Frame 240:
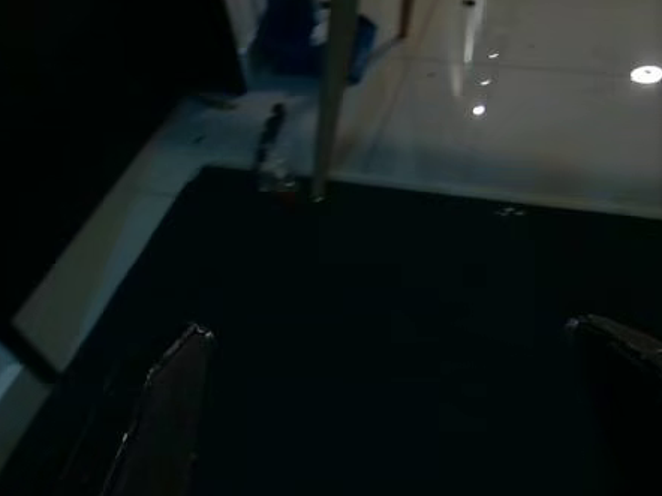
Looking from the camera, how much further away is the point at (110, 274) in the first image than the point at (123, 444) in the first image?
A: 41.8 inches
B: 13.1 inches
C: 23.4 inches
A

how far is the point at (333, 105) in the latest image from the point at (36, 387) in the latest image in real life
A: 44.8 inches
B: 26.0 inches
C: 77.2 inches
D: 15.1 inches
B

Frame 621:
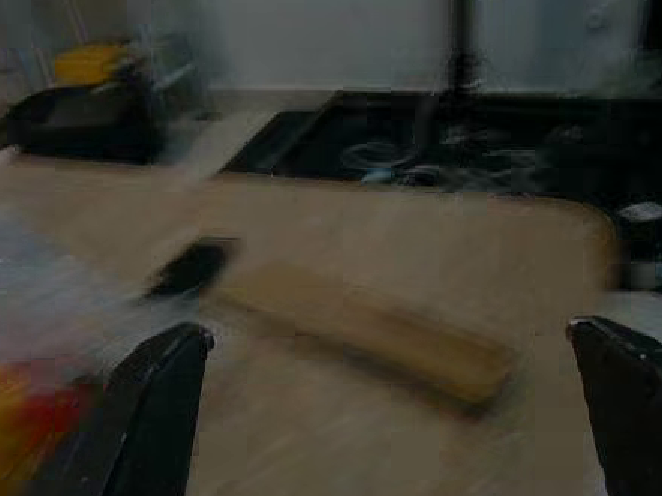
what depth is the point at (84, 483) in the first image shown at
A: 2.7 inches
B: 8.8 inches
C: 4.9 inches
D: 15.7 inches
A

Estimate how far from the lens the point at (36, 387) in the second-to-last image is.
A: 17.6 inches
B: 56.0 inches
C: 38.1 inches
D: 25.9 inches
C

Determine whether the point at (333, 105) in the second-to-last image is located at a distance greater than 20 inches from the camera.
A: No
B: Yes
B

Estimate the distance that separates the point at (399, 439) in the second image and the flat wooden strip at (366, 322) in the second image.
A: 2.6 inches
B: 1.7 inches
A

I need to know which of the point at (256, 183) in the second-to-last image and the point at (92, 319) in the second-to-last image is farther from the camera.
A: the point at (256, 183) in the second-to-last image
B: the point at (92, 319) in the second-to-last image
A

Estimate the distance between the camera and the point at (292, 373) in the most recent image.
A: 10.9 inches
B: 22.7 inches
A

